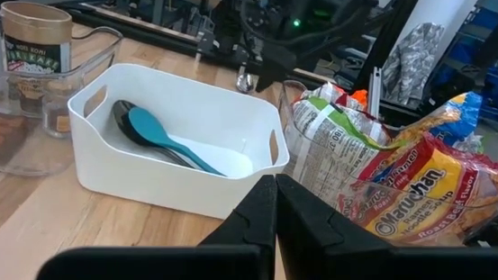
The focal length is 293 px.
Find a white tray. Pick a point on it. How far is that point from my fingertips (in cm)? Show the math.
Where the fingertips would meet: at (278, 188), depth ~ 11.0 cm
White tray: at (177, 120), depth ~ 38.6 cm
Ahead = object depth - fingertip depth = 38.6 - 11.0 = 27.6 cm
Right of the fingertips ~ -10.7 cm
Down from the fingertips ~ -4.1 cm
Distance = sqrt(ahead**2 + right**2 + down**2) = sqrt(27.6**2 + (-10.7)**2 + (-4.1)**2) = 29.9 cm
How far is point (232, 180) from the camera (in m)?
0.268
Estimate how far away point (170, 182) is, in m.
0.271
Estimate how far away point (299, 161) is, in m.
0.293
